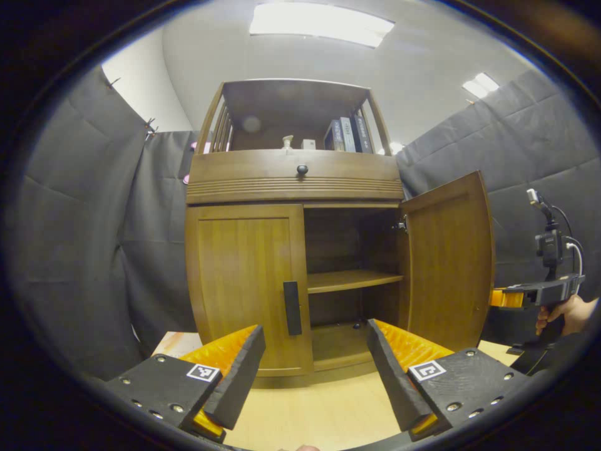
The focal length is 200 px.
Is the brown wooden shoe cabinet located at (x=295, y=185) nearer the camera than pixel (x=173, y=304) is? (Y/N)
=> Y
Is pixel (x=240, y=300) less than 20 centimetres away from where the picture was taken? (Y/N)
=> N
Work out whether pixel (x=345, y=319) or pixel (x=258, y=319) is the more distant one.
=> pixel (x=345, y=319)
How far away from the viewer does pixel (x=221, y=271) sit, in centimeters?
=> 35.3 centimetres
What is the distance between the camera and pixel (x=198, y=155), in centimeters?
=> 38.7 centimetres
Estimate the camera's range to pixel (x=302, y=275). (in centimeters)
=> 37.4 centimetres
